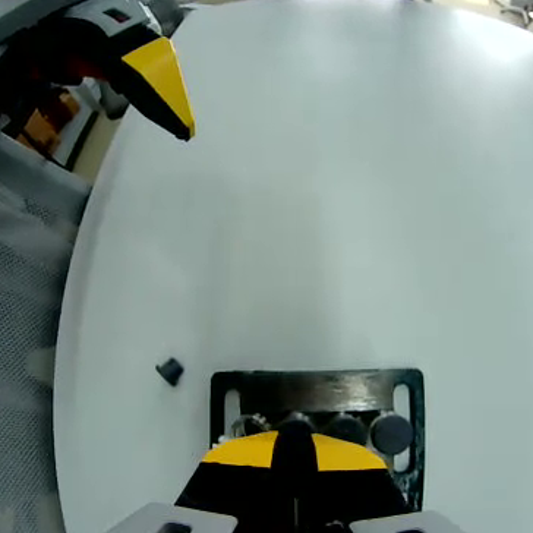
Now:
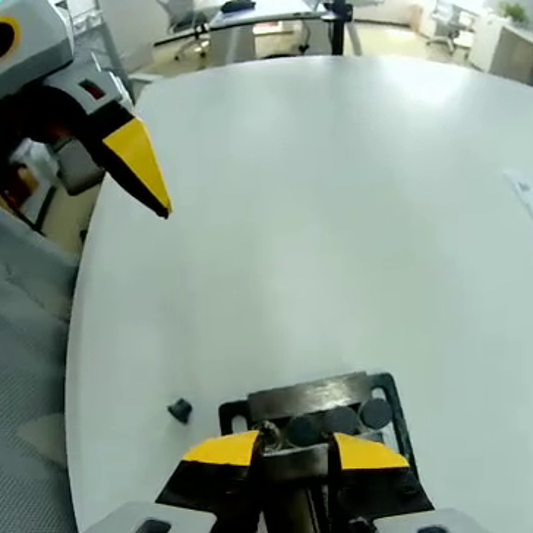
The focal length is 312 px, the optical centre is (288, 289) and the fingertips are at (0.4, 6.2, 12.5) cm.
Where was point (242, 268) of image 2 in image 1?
[275, 224]
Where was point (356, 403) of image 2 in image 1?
[372, 411]
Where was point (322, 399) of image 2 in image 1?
[333, 397]
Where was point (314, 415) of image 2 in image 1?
[317, 415]
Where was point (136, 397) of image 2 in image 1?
[134, 352]
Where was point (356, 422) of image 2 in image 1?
[365, 439]
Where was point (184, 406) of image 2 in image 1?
[175, 367]
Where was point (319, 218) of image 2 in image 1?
[370, 170]
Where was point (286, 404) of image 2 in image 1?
[288, 396]
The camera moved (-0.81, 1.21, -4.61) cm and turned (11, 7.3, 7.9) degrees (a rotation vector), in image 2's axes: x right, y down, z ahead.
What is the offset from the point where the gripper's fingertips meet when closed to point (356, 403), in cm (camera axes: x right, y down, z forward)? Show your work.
Match in image 1: (372, 411)
Lens distortion: large, but it has little effect on this depth
Corrected for the turn = (372, 411) rotated by (-11, -7.3, -7.9) degrees = (358, 470)
Disparity in y = 470 - 403 = 67 px
Pixels from centre = 470 - 289 = 181 px
Depth = (focal length · move down - pixels from centre · move ahead) / disparity = (312 · 1.21 - 181 · (-4.61)) / 67 = (377.52 - (-834.41)) / 67 = 1211.93 / 67 = 18.1 cm
Right of the camera ≈ 4.2 cm
Down from the camera ≈ 7.1 cm
From the fingertips = (right, down, depth) - fingertips = (4.2, 7.1, 18.1) - (0.4, 6.2, 12.5) = (3.8, 0.9, 5.6) cm
Between the fingers? no
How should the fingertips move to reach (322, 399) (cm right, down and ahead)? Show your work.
Match in image 1: (333, 397)
Lens distortion: small
Corrected for the turn = (333, 397) rotated by (-11, -7.3, -7.9) degrees = (315, 462)
Disparity in y = 462 - 399 = 63 px
Pixels from centre = 462 - 289 = 173 px
Depth = (focal length · move down - pixels from centre · move ahead) / disparity = (312 · 1.21 - 173 · (-4.61)) / 63 = (377.52 - (-797.53)) / 63 = 1175.05 / 63 = 18.7 cm
Right of the camera ≈ 2.1 cm
Down from the camera ≈ 6.9 cm
From the fingertips = (right, down, depth) - fingertips = (2.1, 6.9, 18.7) - (0.4, 6.2, 12.5) = (1.7, 0.7, 6.2) cm
Between the fingers? no
